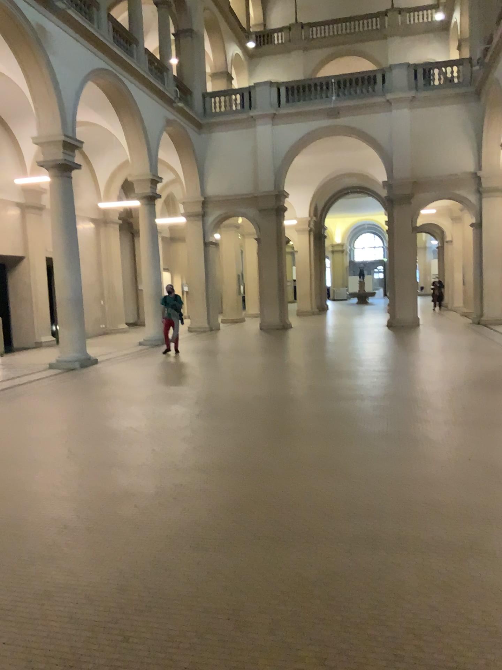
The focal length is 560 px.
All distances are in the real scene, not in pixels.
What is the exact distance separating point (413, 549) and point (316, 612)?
2.72 feet

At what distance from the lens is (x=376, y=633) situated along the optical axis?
2438 mm

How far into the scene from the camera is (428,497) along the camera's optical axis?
12.8 feet

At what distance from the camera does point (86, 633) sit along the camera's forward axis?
2.53 metres

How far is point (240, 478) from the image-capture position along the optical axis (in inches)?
174

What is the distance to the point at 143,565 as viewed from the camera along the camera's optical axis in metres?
3.11

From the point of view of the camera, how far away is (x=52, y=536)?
11.6 feet

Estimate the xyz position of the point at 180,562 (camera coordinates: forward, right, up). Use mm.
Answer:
(3119, -389, -1314)

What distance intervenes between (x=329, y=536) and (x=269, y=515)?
49cm

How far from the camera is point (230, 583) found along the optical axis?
2879mm

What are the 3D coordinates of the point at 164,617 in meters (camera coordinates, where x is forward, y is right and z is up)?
(2.62, -0.40, -1.36)

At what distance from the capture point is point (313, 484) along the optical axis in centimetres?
424

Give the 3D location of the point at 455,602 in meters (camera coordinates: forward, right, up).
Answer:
(2.64, 0.97, -1.30)

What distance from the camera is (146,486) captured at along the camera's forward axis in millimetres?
4336
